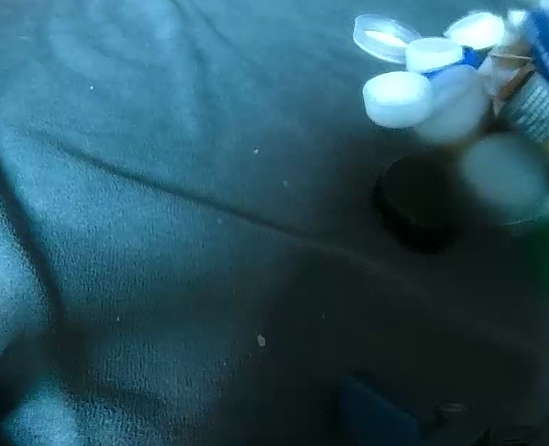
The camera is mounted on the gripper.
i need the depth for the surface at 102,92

around 8.5 in

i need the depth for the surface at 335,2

around 12.0 in

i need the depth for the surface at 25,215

around 6.6 in

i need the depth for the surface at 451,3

around 13.6 in

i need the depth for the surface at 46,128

around 7.7 in

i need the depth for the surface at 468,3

around 14.2 in

